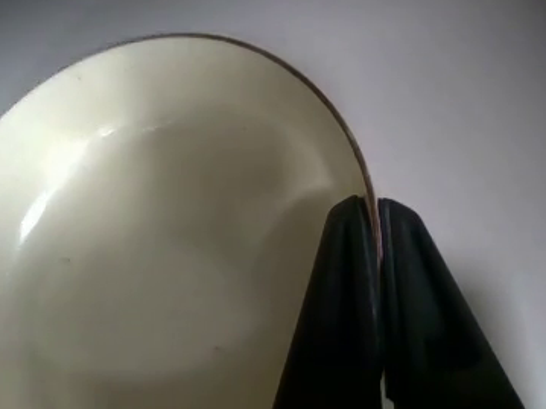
Which is closer to where the photo was taken from, the spot at <472, 277> or the spot at <387, 70>? Tell me briefly.
The spot at <472, 277> is nearer the lens.

How far does the camera sit from the spot at <204, 253>? Tell me briefly.
About 16.7 cm.

Which is the more faraway one, the spot at <81, 234> or the spot at <92, 28>? Tell me briefly.
The spot at <92, 28>, by depth.

Camera-to-spot at <154, 126> range? Tell me briefly.
The depth is 17.7 cm.

What's the spatial distance between the spot at <92, 28> and the spot at <81, 234>? Tell me briefly.
Best guess: 11.5 cm.

